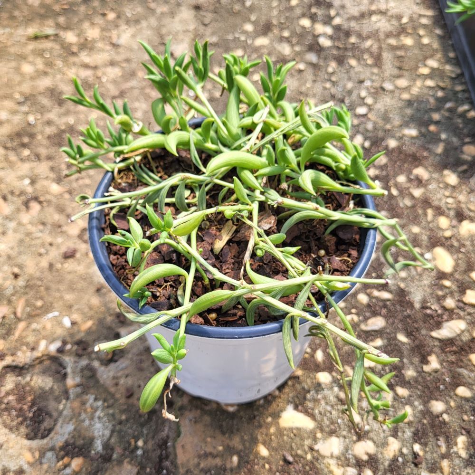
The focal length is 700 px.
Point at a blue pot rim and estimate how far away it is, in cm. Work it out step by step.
Location: (206, 329)
Edges: (97, 265), (354, 287)
Size in the image = sqrt((354 - 97)**2 + (287 - 265)**2) = 258 px
True size ~ 13.1 cm
Distance = focal length * true size / size in the image = 700 * 13.1 / 258 = 35.5 cm
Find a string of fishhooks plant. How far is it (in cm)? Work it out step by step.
Location: (245, 187)
Edges: (142, 44), (402, 421)
Size in the image = sqrt((402 - 142)**2 + (421 - 44)**2) = 458 px
True size ~ 23.7 cm
Distance = focal length * true size / size in the image = 700 * 23.7 / 458 = 36.2 cm
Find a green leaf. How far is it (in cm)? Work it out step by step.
Location: (235, 161)
Edges: (207, 164), (265, 159)
Size in the image = sqrt((265 - 207)**2 + (164 - 159)**2) = 58 px
True size ~ 2.9 cm
Distance = focal length * true size / size in the image = 700 * 2.9 / 58 = 35.0 cm
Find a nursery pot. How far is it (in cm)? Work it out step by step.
Location: (226, 347)
Edges: (100, 271), (302, 355)
Size in the image = sqrt((302 - 100)**2 + (355 - 271)**2) = 219 px
True size ~ 11.8 cm
Distance = focal length * true size / size in the image = 700 * 11.8 / 219 = 37.7 cm
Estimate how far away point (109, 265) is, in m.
0.36
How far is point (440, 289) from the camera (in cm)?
49.6
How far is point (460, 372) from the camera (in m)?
0.46
